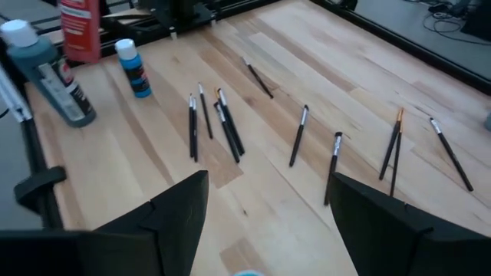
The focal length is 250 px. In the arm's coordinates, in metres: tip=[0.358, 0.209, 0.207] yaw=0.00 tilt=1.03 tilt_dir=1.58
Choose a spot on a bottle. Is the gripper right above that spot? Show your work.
Bottle: pixel (38, 60)
Going straight down, the gripper lands: below the image
Error right in the image ≈ -0.276 m
Error up in the image ≈ 0.218 m
Image right, in the arm's axes = (cos(yaw), sin(yaw)) = (cos(0.00), sin(0.00)) = (1.000, 0.000)
Image up, in the arm's axes = (-sin(yaw), cos(yaw)) = (0.000, 1.000)
Move = error right · image right + error up · image up = -0.276 · (1.000, 0.000) + 0.218 · (0.000, 1.000) = (-0.276, 0.218) m
Target = tip + move = (0.358, 0.209) + (-0.276, 0.218) = (0.082, 0.427) m
Length of the move = √((-0.276)² + 0.218²) = 0.352 m
Lined up (within 0.02 m)? 0.352 ≥ 0.02, so no
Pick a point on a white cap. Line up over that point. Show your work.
White cap: pixel (125, 47)
Going straight down, the gripper lands: below the image
Error right in the image ≈ -0.201 m
Error up in the image ≈ 0.298 m
Image right, in the arm's axes = (cos(yaw), sin(yaw)) = (cos(0.00), sin(0.00)) = (1.000, 0.000)
Image up, in the arm's axes = (-sin(yaw), cos(yaw)) = (0.000, 1.000)
Move = error right · image right + error up · image up = -0.201 · (1.000, 0.000) + 0.298 · (0.000, 1.000) = (-0.201, 0.298) m
Target = tip + move = (0.358, 0.209) + (-0.201, 0.298) = (0.157, 0.507) m
Length of the move = √((-0.201)² + 0.298²) = 0.359 m
Lined up before moving (within 0.02 m)? 0.359 ≥ 0.02, so no
